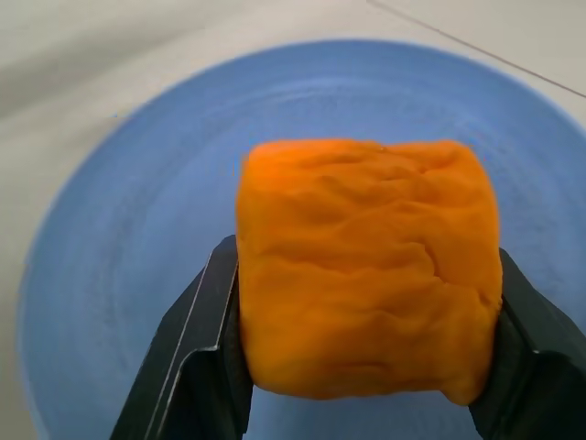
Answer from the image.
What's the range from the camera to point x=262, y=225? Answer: around 6.4 centimetres
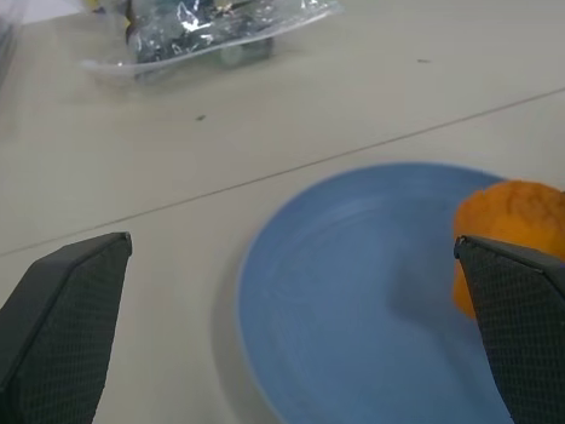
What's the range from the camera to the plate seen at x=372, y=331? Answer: around 23.2 centimetres
